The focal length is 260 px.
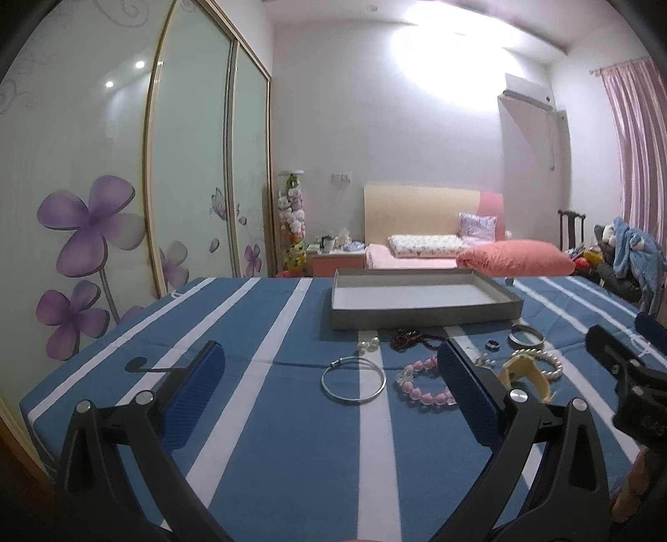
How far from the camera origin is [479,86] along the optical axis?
186.6cm

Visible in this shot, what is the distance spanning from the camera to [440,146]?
2.112 m

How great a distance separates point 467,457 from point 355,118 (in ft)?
8.303

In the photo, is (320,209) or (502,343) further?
(320,209)

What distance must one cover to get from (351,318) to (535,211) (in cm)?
298.3

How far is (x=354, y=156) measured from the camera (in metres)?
2.208

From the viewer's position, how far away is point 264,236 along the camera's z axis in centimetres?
218.0

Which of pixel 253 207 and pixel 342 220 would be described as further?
pixel 342 220

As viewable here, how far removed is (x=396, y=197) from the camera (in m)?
2.226

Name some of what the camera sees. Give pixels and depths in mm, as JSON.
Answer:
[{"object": "striped cloth", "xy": [267, 450], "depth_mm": 167}]

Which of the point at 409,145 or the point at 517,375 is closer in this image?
the point at 517,375

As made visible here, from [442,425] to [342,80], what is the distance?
2.704 meters

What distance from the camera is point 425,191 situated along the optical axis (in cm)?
219.0

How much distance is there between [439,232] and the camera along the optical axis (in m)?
2.249

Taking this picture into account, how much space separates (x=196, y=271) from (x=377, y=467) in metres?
1.288

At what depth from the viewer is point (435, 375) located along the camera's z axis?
0.831 ft

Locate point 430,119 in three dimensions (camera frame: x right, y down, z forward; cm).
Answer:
(94.6, -147.5, 204.6)

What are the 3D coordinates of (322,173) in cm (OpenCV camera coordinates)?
(-9.9, -91.3, 227.0)
